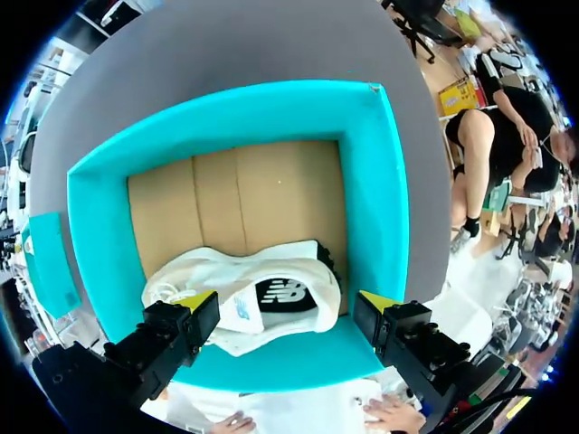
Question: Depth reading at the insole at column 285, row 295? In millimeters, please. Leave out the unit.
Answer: 226

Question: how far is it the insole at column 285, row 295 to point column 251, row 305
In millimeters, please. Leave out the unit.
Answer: 64

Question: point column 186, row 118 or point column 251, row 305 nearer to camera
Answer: point column 186, row 118

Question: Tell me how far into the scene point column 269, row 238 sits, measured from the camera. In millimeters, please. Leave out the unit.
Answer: 265

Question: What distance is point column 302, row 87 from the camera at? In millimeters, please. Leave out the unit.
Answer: 115

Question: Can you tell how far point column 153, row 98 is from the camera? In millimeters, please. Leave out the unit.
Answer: 233

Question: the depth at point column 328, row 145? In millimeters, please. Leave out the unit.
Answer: 251

